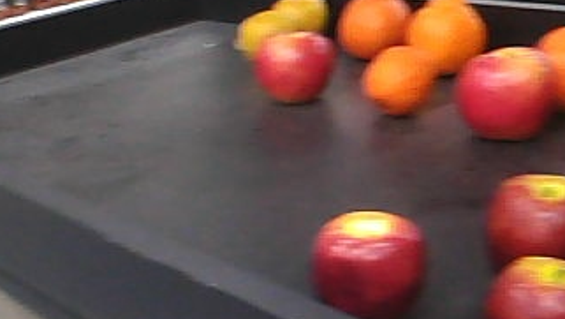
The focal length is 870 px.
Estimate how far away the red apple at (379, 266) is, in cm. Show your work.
Physical size ≈ 7.8 cm
Edges: (313, 245), (424, 281)
Size in the image = √((424 − 313)² + (281 − 245)²) = 117 px
Depth = focal length × physical size ÷ size in the image = 870 × 7.8 ÷ 117 = 58.0 cm
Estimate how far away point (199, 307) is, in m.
0.566
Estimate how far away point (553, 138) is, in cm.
88.7
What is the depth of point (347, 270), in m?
0.576
